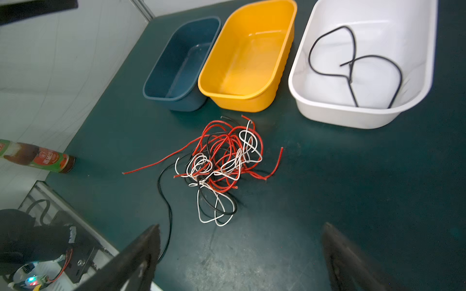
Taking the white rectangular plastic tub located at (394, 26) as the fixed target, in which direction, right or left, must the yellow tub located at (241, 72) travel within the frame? right
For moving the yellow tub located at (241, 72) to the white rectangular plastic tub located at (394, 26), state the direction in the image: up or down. up
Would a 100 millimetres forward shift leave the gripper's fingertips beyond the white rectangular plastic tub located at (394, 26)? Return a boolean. false
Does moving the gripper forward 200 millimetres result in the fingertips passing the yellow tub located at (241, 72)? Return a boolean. false
